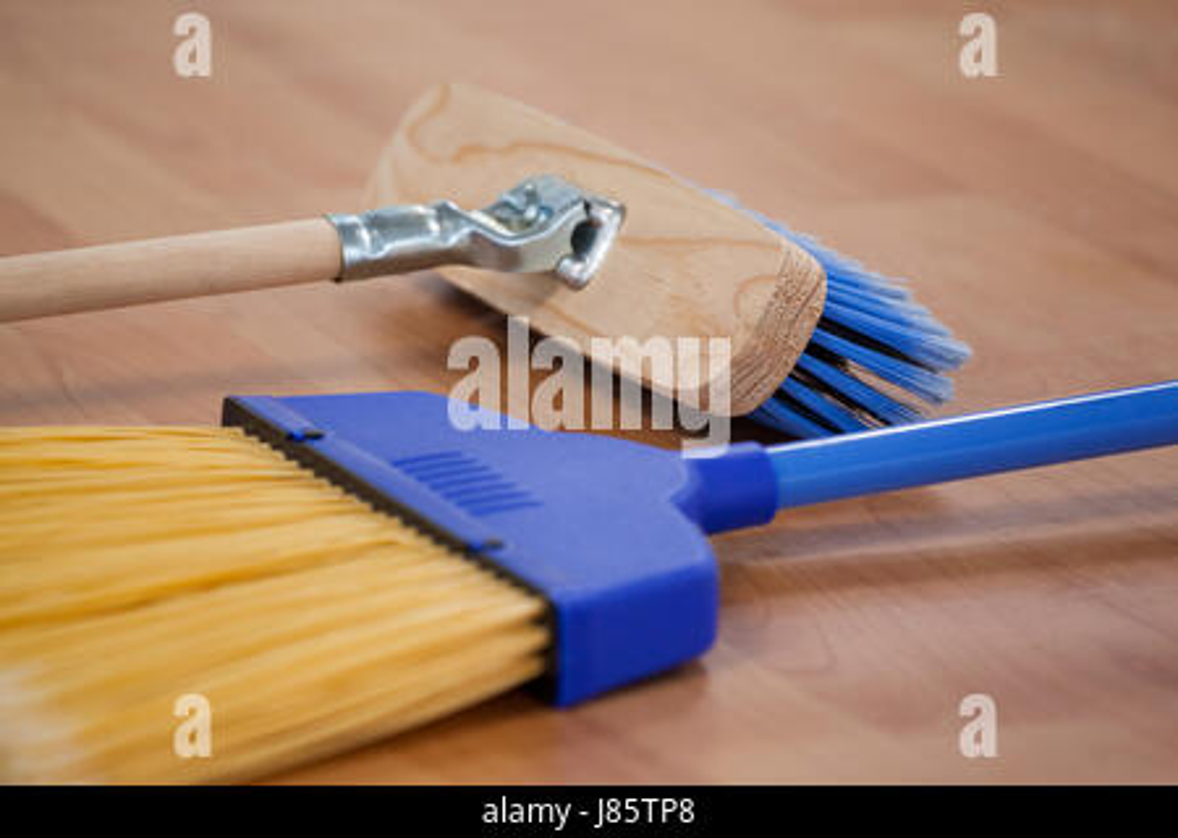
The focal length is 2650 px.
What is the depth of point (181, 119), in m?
1.364
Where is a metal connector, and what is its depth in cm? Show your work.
Pixel: (488, 234)
Edges: (341, 242), (619, 226)
Span in the image = √((619 - 341)² + (242 - 226)²) = 278 px
Physical span ≈ 11.5 cm
Depth = focal length × physical span / span in the image = 2650 × 11.5 / 278 = 109.6 cm
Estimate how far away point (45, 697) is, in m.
0.802
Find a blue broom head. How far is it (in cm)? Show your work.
Pixel: (543, 514)
Edges: (229, 399), (715, 587)
Span in the image = √((715 - 229)² + (587 - 399)²) = 521 px
Physical span ≈ 17.6 cm
Depth = focal length × physical span / span in the image = 2650 × 17.6 / 521 = 89.5 cm
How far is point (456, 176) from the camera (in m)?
1.159
